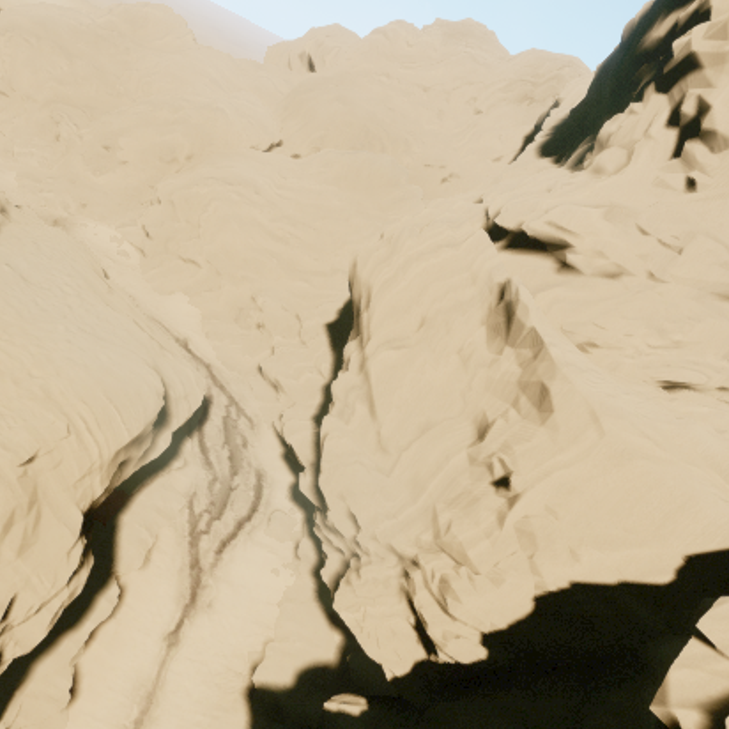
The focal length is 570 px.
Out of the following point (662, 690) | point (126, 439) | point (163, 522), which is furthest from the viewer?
point (163, 522)

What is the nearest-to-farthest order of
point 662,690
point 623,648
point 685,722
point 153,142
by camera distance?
1. point 685,722
2. point 662,690
3. point 623,648
4. point 153,142

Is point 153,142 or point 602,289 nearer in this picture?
point 602,289

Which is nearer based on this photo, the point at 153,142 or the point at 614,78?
the point at 614,78

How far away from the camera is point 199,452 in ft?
103

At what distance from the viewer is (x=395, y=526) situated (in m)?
22.3

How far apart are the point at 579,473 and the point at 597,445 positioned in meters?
0.96

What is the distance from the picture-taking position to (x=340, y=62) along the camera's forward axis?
54.2 m

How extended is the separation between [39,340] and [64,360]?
4.31 feet

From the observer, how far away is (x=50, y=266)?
2551 cm

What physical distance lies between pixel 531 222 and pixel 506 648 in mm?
14596

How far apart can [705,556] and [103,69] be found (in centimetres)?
5577

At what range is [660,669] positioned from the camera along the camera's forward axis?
14.7 metres

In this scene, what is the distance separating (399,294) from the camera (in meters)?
24.2

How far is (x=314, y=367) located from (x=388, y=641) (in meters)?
17.9

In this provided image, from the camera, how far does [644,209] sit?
21.7 m

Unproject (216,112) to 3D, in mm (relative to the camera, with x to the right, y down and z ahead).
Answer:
(-12161, -20532, 44380)

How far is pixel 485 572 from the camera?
18565 millimetres

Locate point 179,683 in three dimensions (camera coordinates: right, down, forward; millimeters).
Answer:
(-8090, 13736, 24063)

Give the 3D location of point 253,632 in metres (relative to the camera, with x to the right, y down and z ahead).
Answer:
(-5.38, 12.64, 26.72)

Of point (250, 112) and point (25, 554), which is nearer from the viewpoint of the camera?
point (25, 554)

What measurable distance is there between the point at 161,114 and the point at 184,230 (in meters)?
11.4

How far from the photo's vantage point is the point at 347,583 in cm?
2337
